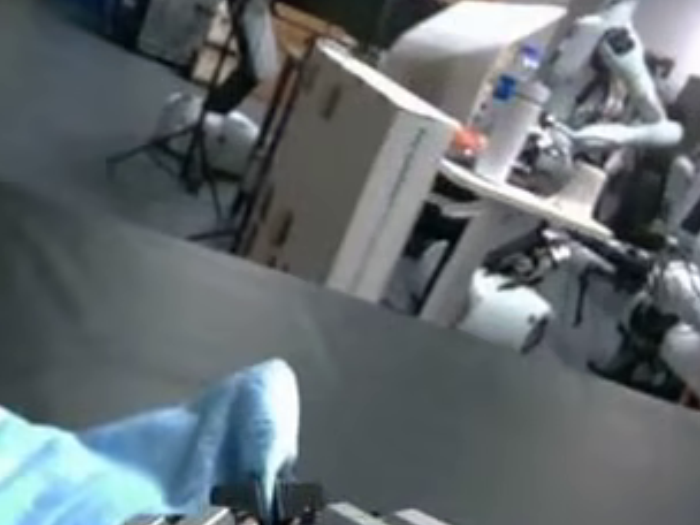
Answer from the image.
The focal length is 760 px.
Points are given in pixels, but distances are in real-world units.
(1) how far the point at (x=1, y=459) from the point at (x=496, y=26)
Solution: Approx. 255 centimeters
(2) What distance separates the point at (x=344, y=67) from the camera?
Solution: Approx. 163 centimeters
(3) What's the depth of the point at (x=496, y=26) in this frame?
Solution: Approx. 260 centimeters
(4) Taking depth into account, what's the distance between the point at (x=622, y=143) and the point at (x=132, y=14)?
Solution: Approx. 460 centimeters
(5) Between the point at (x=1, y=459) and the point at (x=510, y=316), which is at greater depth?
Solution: The point at (x=510, y=316)
